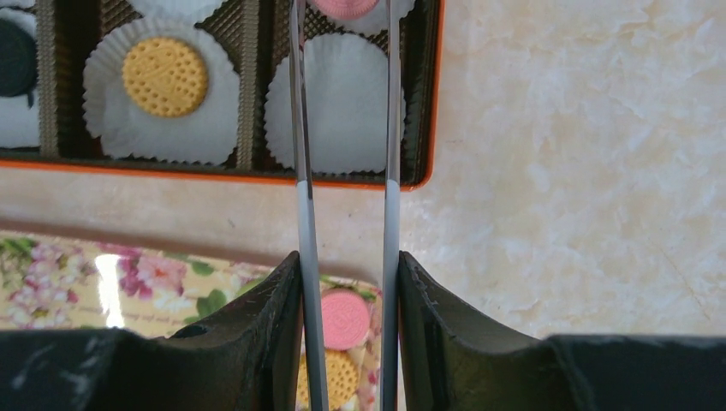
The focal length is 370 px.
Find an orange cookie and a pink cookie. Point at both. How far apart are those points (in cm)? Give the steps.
Orange cookie: at (164, 68), depth: about 22.6 cm
Pink cookie: at (346, 316), depth: about 26.9 cm
Offset across the image: about 19.8 cm
Depth offset = 26.9 - 22.6 = 4.3 cm
Straight-line distance = sqrt(offset across the image^2 + depth offset^2) = sqrt(19.8^2 + 4.3^2) = 20.3 cm
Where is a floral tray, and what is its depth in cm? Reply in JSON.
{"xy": [79, 284], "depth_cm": 24.9}
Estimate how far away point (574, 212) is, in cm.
29.1
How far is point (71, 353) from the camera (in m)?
0.032
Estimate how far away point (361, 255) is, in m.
0.275
